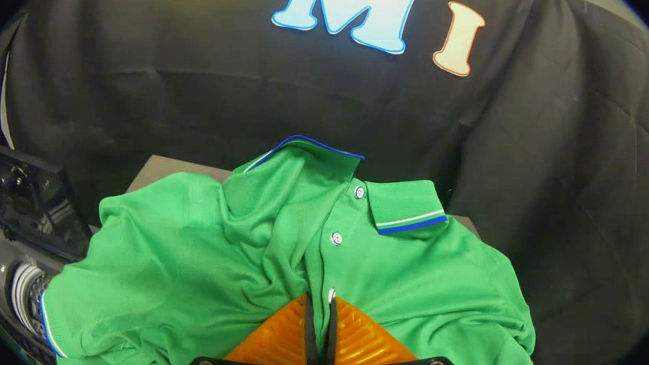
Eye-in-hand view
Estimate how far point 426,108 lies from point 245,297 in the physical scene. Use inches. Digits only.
32

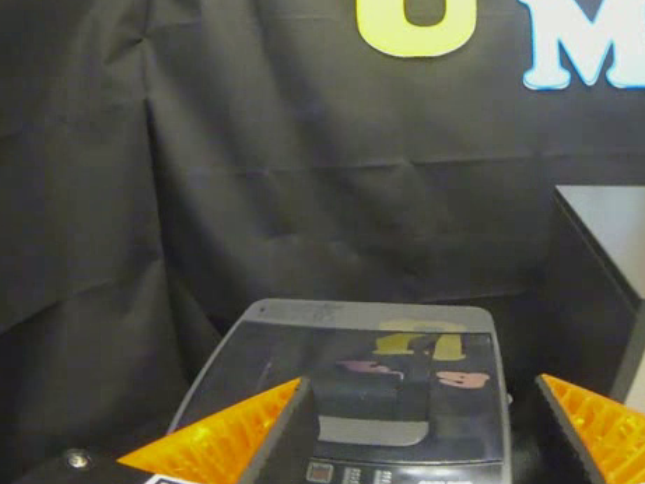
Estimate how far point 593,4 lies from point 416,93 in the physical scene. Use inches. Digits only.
16

